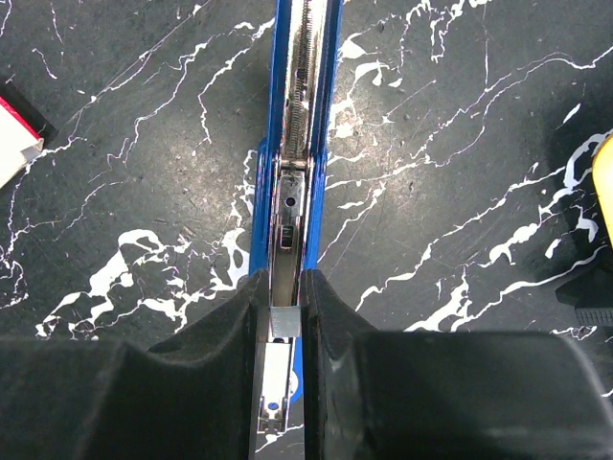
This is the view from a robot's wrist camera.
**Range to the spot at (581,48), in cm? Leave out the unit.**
16.5

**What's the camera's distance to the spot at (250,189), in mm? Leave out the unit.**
181

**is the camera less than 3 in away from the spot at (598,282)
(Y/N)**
N

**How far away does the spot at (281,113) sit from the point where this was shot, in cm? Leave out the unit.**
14.4

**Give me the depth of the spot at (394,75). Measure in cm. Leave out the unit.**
16.6

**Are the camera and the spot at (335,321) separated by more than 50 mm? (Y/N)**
Y

